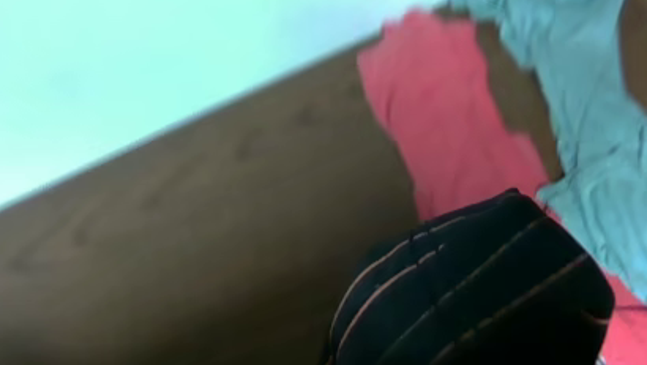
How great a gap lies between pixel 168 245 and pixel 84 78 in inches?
8.59

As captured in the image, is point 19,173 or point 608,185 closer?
point 608,185

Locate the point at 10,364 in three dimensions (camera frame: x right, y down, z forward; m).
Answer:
(-0.379, 0.221, 0.621)

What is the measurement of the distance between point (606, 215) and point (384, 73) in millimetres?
321

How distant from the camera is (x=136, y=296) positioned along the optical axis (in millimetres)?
623

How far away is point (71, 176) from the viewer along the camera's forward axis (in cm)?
73.9

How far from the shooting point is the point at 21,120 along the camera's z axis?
25.09 inches

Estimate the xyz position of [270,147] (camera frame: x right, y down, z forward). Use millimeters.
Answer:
(-68, -44, 680)

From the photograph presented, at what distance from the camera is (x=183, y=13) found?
0.594 meters

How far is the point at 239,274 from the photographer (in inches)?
23.69

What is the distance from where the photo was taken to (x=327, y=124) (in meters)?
0.676

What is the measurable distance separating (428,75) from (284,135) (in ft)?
0.653

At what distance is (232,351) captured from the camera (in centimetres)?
55.8

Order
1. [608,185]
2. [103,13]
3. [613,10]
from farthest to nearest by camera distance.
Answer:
[613,10] → [103,13] → [608,185]

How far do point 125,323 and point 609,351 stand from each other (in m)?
0.525

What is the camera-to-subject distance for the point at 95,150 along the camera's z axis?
713mm

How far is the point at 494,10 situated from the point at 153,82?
1.446 ft

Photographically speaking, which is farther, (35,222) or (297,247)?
(35,222)

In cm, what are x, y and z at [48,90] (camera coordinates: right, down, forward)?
(-31.8, -10.5, 61.6)

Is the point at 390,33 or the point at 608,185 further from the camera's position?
the point at 390,33

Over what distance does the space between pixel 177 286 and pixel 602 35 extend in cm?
58.9

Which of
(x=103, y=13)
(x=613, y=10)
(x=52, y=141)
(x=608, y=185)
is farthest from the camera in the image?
(x=52, y=141)

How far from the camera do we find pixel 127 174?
0.721 meters
